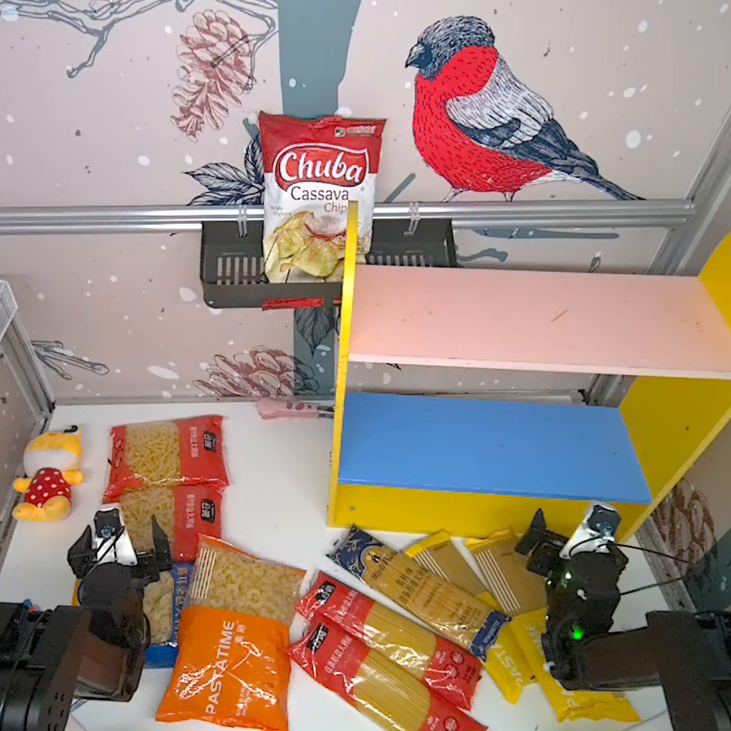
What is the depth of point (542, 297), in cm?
79.5
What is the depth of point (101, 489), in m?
1.071
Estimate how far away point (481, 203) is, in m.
0.962
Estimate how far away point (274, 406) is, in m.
1.194
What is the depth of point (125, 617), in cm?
72.3
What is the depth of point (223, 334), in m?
1.152
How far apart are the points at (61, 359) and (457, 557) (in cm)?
86.9
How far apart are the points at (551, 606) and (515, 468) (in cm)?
23.6
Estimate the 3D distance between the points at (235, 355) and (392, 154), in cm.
48.4
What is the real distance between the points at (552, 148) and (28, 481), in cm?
104.1
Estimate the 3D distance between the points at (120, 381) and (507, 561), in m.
0.844
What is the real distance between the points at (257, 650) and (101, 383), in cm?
69.4
